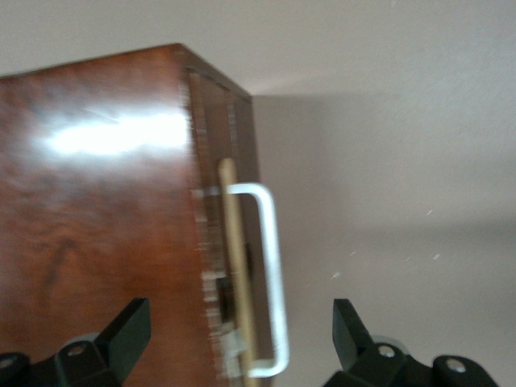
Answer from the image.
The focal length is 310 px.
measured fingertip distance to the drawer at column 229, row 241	86 mm
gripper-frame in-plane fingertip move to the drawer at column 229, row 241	14 mm left, 20 mm up
